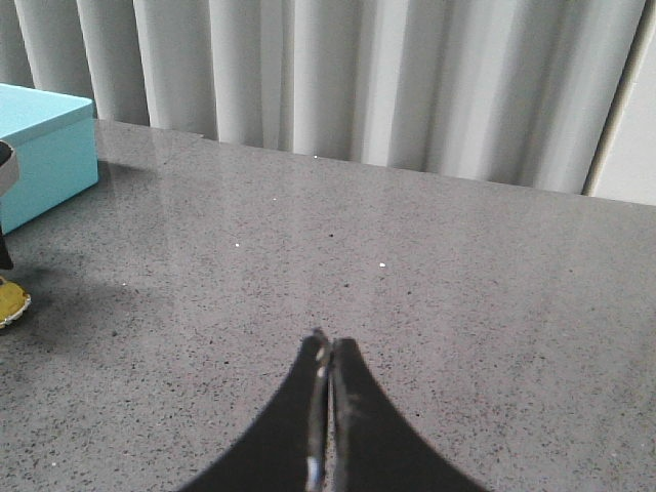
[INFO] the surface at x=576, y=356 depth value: 41.2 centimeters.
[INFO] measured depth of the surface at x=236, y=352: 39.9 centimeters.
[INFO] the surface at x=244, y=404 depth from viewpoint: 35.7 centimeters.
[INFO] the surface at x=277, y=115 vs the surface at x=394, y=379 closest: The surface at x=394, y=379.
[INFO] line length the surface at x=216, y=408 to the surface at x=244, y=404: 1.9 centimeters.
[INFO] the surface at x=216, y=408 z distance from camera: 35.3 centimeters.
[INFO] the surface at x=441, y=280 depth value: 49.3 centimeters.
